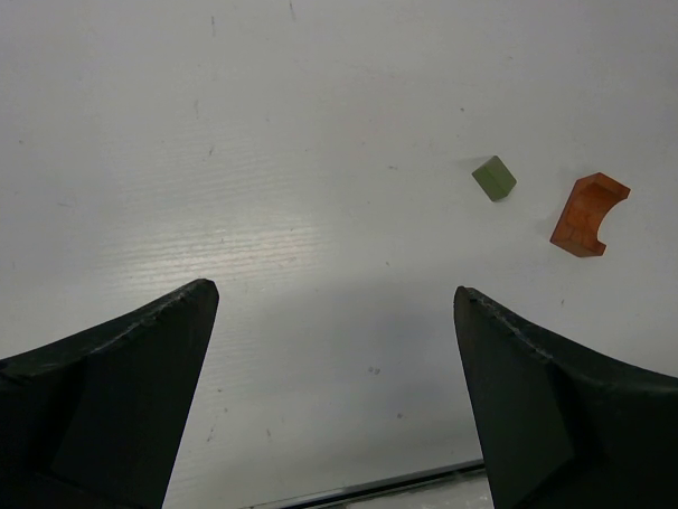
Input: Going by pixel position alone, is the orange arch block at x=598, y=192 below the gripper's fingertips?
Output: Nope.
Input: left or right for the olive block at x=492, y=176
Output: right
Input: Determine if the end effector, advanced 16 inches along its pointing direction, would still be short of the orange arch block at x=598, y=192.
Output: Nope.
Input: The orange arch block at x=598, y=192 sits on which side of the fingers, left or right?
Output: right
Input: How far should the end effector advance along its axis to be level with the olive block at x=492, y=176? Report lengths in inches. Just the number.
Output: 7.3
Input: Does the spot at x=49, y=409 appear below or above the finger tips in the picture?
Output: Below.
